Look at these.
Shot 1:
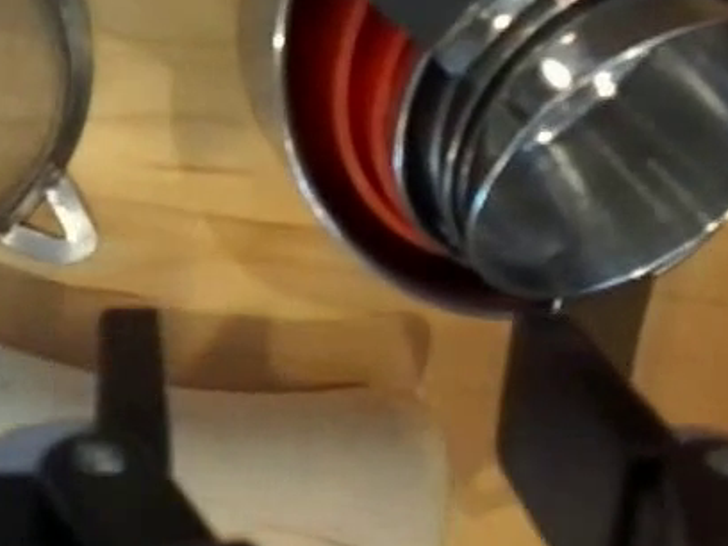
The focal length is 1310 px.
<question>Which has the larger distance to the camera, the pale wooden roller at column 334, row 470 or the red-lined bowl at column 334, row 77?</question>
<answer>pale wooden roller</answer>
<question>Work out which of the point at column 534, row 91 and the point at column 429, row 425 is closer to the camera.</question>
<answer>point at column 534, row 91</answer>
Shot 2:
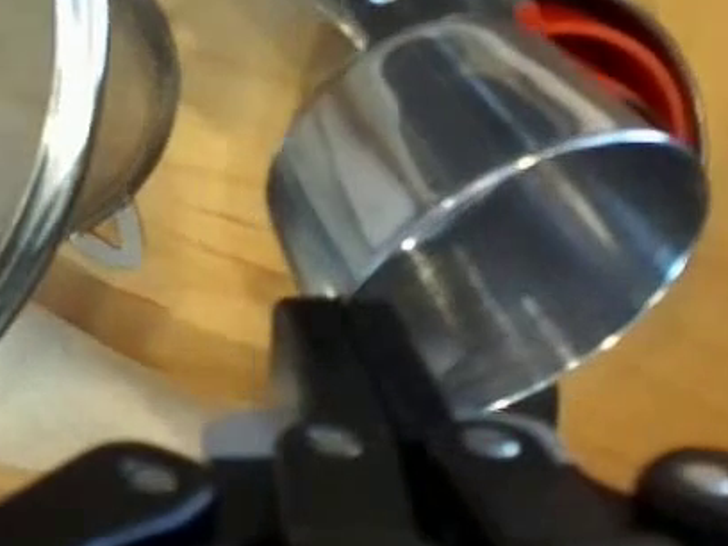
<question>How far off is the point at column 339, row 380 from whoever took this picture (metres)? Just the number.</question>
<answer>0.146</answer>
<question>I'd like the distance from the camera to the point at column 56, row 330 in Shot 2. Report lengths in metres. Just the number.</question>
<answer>0.294</answer>
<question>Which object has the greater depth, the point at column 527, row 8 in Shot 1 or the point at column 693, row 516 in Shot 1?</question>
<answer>point at column 527, row 8 in Shot 1</answer>
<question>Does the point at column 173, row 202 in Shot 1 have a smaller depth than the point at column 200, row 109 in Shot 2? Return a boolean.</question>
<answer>true</answer>
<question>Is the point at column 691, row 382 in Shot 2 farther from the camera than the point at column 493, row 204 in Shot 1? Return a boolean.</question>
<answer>true</answer>
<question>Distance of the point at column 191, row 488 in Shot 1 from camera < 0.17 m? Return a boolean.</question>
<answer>false</answer>
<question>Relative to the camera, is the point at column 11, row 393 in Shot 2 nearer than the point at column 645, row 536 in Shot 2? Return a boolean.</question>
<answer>false</answer>
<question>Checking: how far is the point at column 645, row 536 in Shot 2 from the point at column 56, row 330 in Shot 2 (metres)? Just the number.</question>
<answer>0.204</answer>
